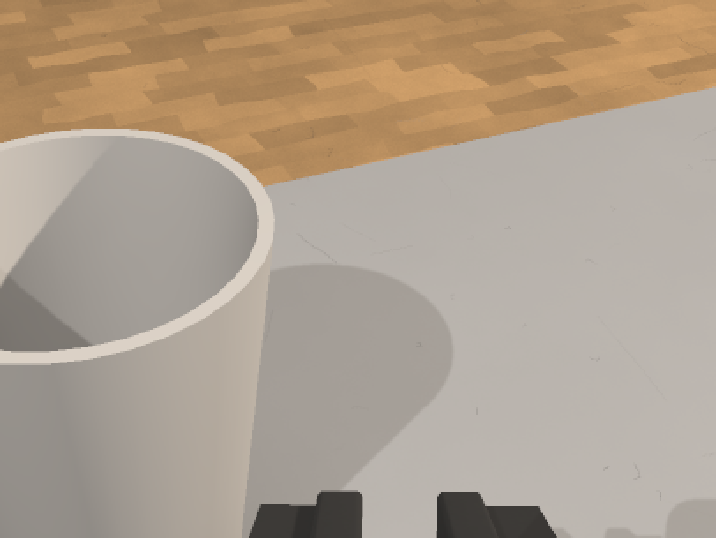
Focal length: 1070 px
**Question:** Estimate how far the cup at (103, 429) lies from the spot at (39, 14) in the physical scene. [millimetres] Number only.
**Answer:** 369

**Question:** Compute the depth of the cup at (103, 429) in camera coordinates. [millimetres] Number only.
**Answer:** 184

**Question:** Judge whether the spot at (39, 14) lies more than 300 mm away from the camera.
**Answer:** yep

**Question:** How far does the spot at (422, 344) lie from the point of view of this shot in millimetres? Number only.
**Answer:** 321

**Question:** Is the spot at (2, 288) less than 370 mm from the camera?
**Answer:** yep

